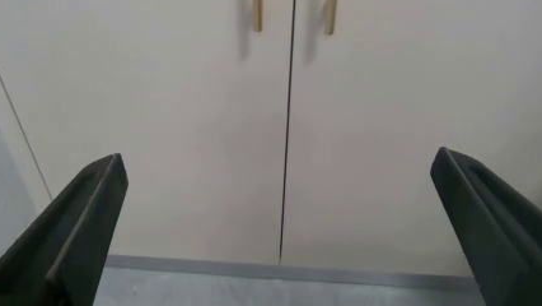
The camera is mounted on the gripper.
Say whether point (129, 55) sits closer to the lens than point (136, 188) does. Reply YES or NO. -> YES.
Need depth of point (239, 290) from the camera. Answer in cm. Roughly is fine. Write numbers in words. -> Eighty-three centimetres.
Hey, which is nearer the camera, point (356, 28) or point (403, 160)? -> Point (356, 28).
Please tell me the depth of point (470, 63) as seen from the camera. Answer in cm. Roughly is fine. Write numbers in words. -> Fifty-two centimetres.
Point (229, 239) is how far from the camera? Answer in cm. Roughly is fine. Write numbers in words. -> Seventy-two centimetres.
